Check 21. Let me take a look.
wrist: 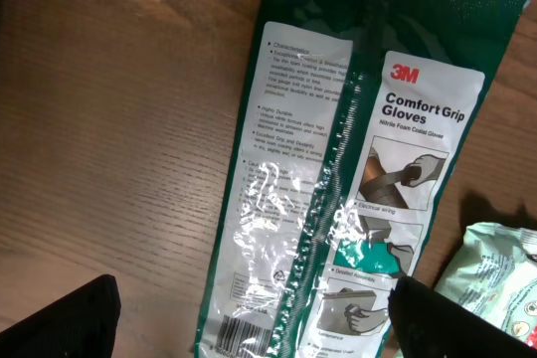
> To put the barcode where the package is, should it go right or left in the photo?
Right.
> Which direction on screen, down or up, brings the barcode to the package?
Up.
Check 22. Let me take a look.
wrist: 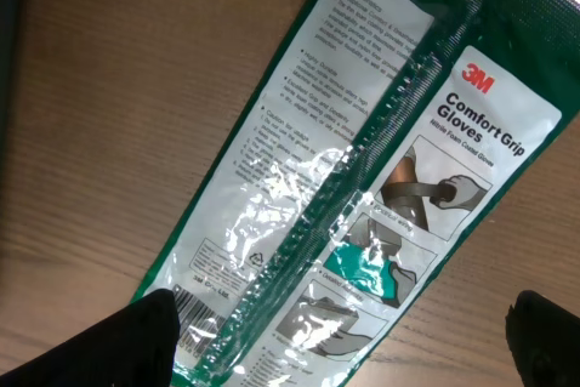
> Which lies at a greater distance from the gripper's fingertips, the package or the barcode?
The barcode.
